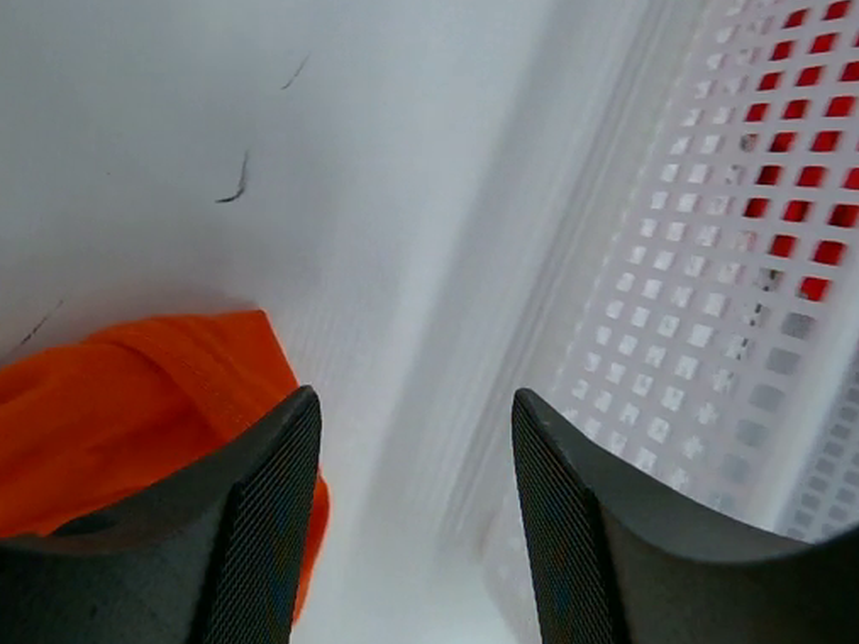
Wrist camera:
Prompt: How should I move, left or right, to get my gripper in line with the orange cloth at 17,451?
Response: left

